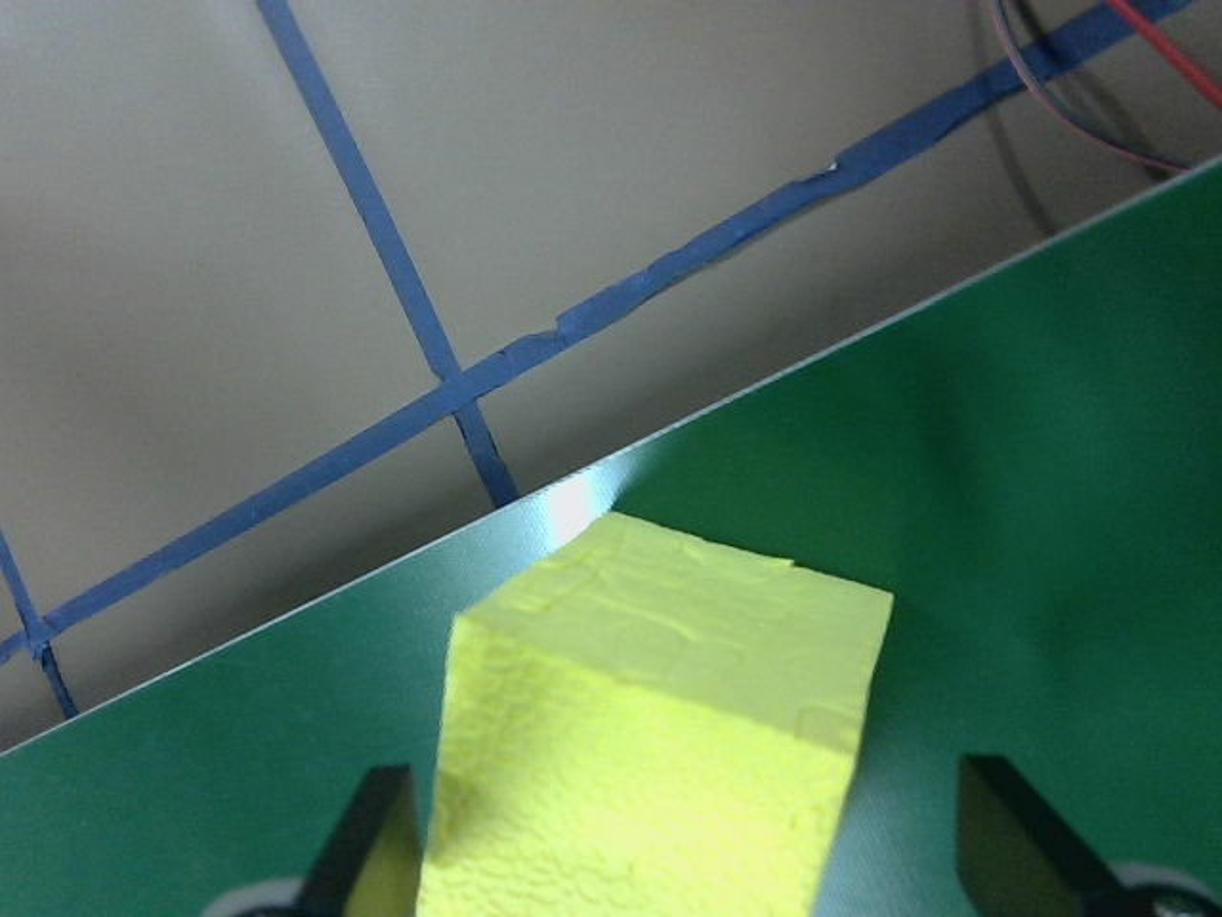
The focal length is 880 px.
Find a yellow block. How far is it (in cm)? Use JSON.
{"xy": [655, 692], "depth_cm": 12.5}
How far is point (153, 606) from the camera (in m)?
0.35
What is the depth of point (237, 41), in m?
0.29
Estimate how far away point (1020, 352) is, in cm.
15.5
